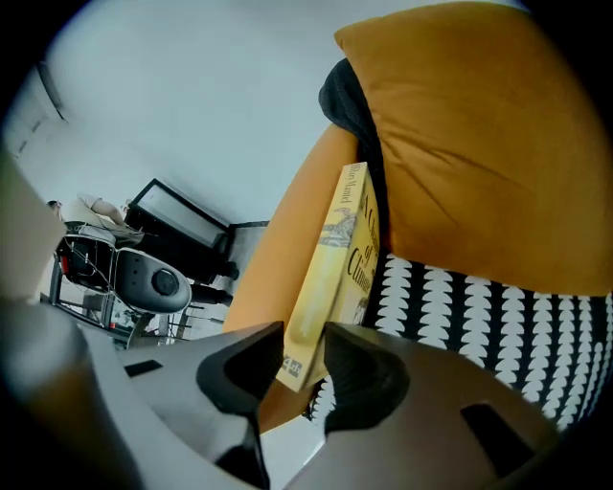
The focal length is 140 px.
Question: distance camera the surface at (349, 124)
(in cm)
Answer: 21.1 cm.

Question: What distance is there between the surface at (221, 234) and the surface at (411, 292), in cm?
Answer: 172.4 cm.

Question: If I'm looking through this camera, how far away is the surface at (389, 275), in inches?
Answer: 9.1 in.

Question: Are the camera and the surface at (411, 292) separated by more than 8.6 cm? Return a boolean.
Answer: True

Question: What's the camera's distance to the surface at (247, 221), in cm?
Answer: 120.2 cm.

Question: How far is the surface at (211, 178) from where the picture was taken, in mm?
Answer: 732 mm.

